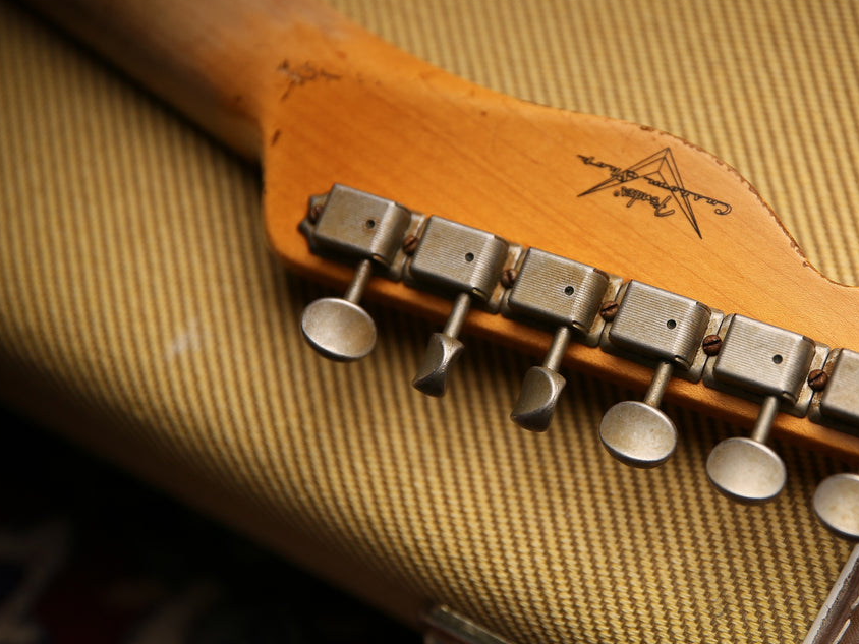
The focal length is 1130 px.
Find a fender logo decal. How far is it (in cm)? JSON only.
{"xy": [653, 186], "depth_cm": 25.6}
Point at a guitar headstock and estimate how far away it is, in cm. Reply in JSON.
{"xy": [611, 275], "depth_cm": 25.1}
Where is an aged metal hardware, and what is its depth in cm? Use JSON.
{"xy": [628, 336], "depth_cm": 23.6}
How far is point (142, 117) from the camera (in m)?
0.304
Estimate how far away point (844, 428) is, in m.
0.230
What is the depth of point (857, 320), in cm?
23.6
